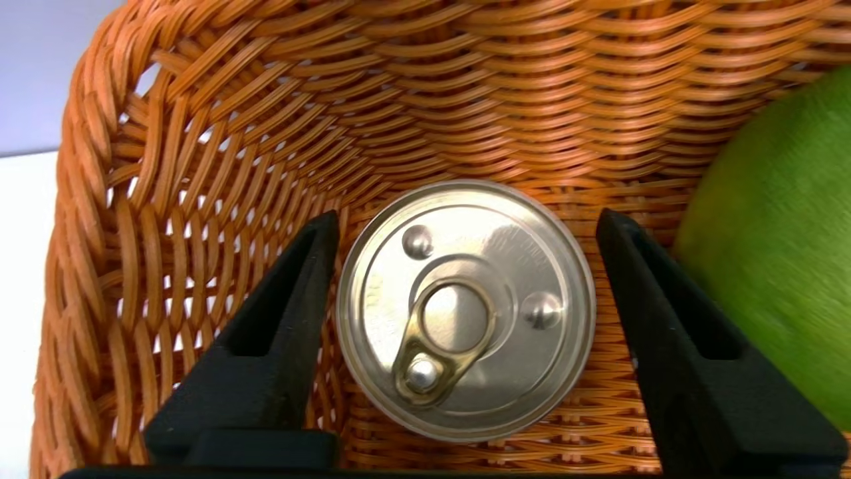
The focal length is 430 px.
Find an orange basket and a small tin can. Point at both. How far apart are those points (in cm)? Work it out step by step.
Orange basket: pixel (320, 105), depth ~ 12.1 cm
Small tin can: pixel (468, 305), depth ~ 11.3 cm
Offset across the image ~ 6.8 cm
Depth offset = 12.1 - 11.3 = 0.8 cm
Straight-line distance = sqrt(offset across the image**2 + depth offset**2) = sqrt(6.8**2 + 0.8**2) = 6.8 cm
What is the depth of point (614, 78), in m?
0.11
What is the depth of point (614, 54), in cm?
10.1
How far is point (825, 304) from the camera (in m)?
0.08
